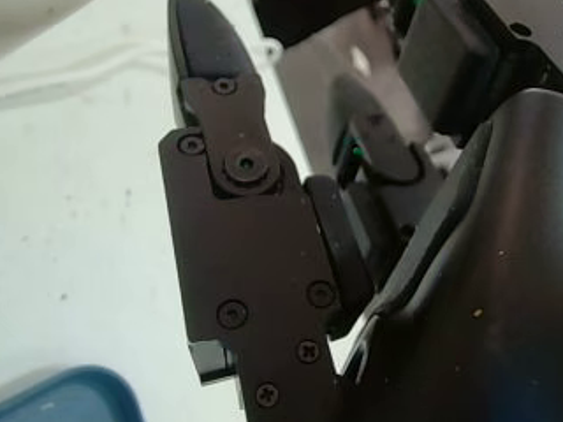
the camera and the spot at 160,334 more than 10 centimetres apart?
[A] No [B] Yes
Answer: [B] Yes
